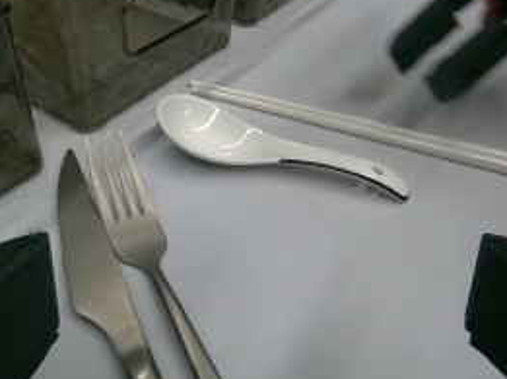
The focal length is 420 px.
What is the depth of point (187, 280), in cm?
17.4
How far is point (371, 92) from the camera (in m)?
0.288
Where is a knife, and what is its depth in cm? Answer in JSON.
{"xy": [98, 294], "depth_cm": 16.2}
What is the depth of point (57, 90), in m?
0.220
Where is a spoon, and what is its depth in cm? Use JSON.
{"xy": [206, 131], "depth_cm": 22.4}
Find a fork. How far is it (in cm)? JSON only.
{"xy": [131, 220], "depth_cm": 19.0}
